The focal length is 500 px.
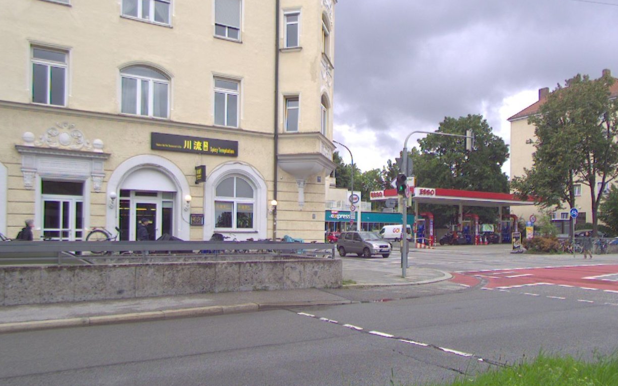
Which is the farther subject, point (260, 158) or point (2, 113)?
point (260, 158)

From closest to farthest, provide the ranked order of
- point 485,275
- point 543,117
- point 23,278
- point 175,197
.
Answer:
point 23,278 → point 485,275 → point 175,197 → point 543,117

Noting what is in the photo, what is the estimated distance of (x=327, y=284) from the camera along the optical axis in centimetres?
1263

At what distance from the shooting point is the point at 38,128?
55.5ft

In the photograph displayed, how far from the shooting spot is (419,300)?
10497 mm

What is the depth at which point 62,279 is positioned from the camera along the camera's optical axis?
9.56 metres

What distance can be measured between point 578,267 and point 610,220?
39384 mm

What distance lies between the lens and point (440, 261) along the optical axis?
2219cm

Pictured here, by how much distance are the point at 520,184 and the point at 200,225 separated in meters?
30.7

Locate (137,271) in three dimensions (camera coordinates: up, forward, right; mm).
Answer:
(-1585, 10306, -3602)

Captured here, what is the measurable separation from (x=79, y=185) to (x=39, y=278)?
9.19 metres

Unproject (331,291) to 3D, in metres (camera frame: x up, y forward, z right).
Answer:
(-2.24, 11.67, 0.53)

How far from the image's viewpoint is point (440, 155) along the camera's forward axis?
245 feet

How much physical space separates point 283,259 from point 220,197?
8.96 metres

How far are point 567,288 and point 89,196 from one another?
15453 mm

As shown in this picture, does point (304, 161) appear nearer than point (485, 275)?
No

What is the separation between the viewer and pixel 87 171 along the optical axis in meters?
17.6

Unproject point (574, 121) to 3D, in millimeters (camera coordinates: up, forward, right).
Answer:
(5693, 41534, 21939)

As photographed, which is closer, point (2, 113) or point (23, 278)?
point (23, 278)

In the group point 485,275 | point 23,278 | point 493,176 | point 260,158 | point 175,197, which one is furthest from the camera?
point 493,176

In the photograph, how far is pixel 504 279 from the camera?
1504 cm

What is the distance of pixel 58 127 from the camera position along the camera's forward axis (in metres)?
17.2

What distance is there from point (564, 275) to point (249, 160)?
1256cm
